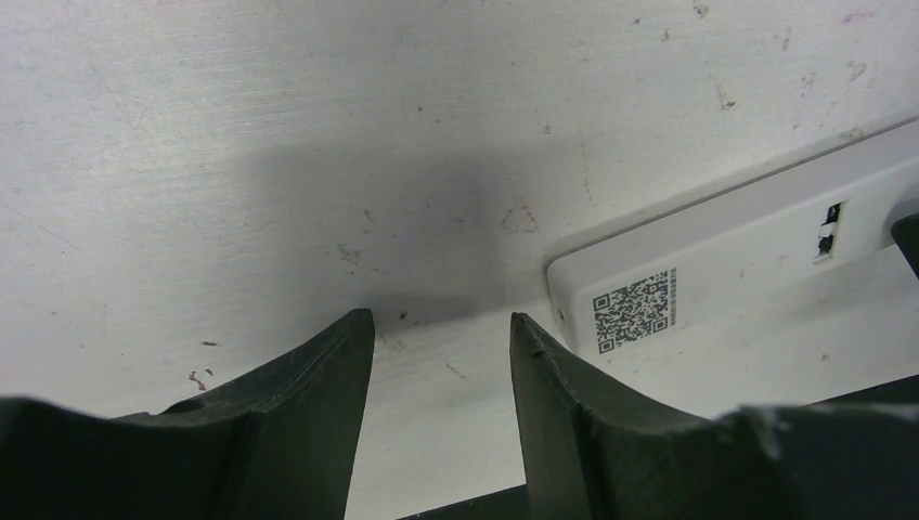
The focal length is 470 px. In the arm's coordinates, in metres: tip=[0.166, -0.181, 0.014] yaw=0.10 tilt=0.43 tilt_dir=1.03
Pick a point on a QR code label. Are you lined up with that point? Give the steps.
QR code label: at (633, 311)
Going straight down, the gripper lands at: (435, 304)
Error right in the image: about 0.060 m
Error up in the image: about 0.002 m
Image right, in the arm's axes = (cos(yaw), sin(yaw)) = (cos(0.10), sin(0.10)) = (0.995, 0.100)
Image up, in the arm's axes = (-sin(yaw), cos(yaw)) = (-0.100, 0.995)
Move = error right * image right + error up * image up = 0.060 * (0.995, 0.100) + 0.002 * (-0.100, 0.995) = (0.059, 0.008) m
Target = tip + move = (0.166, -0.181) + (0.059, 0.008) = (0.225, -0.173) m
Length of the move = sqrt(0.059^2 + 0.008^2) = 0.060 m
Lined up (within 0.02 m)? 0.060 >= 0.02, so no
